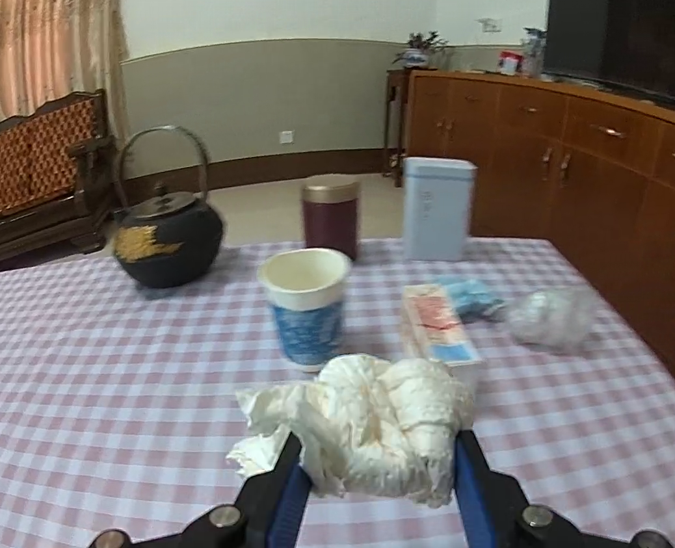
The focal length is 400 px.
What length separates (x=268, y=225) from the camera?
6.213 feet

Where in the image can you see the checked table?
(34, 391)

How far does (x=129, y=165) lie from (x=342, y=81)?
146.8cm

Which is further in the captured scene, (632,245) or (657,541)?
(632,245)

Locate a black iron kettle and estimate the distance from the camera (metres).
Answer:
(166, 244), 0.414 metres

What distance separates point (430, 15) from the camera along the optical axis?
2.324m

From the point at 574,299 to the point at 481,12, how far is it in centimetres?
236.7

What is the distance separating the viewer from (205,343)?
1.180 ft

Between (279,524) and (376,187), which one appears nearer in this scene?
(279,524)

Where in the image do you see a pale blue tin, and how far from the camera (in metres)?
(439, 208), 0.468 metres

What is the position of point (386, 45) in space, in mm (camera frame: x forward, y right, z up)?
(2360, 283, 1560)

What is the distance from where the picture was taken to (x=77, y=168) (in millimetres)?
1661

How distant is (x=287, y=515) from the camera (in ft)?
0.245

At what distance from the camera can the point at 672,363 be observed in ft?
2.623

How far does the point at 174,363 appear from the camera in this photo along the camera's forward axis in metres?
0.334

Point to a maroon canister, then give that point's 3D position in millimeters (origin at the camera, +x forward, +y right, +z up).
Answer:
(331,218), at (462, -8, 66)

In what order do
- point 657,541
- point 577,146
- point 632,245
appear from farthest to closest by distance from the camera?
1. point 577,146
2. point 632,245
3. point 657,541

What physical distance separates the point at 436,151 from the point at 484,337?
178.7 cm

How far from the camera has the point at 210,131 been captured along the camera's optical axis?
2.359 metres

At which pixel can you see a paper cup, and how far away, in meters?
(304,306), 0.281 meters

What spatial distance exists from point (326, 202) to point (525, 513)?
1.364ft

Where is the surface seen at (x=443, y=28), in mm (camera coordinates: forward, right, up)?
(2286, 658, 1723)

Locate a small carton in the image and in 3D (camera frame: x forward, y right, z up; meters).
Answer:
(439, 326), at (0.290, 0.076, -0.038)
